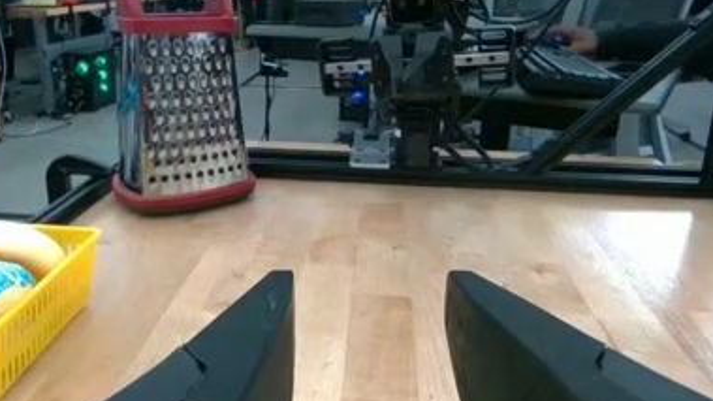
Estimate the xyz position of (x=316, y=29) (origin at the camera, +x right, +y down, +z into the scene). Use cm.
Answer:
(-7.9, -33.8, 119.5)

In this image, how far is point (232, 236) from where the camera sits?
588mm

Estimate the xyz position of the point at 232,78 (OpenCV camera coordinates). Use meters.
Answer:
(-0.133, -0.131, 0.641)

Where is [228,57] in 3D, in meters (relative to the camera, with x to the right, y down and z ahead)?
(-0.135, -0.151, 0.633)

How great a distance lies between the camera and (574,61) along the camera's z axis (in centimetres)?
108.2

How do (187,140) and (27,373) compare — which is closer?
(27,373)

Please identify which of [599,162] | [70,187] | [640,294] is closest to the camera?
[640,294]

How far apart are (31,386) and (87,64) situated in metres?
4.44

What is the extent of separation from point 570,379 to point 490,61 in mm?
543

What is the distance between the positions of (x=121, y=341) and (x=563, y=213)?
47.4 centimetres

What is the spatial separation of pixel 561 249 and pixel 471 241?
0.273 ft

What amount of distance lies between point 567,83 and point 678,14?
1060 millimetres

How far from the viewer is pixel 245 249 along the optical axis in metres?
0.56

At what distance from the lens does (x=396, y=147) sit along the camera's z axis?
30.54 inches

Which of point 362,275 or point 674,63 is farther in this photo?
point 674,63

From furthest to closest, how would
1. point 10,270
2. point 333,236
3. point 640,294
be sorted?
point 333,236 > point 640,294 > point 10,270

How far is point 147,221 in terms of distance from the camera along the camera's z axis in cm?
61.5

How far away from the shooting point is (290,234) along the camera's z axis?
0.60m

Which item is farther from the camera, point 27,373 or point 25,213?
point 25,213

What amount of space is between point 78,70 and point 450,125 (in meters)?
4.15

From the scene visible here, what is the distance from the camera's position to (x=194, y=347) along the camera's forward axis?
0.244 feet

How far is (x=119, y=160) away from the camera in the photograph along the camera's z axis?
2.125 ft

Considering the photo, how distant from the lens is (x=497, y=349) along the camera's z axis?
0.278 feet
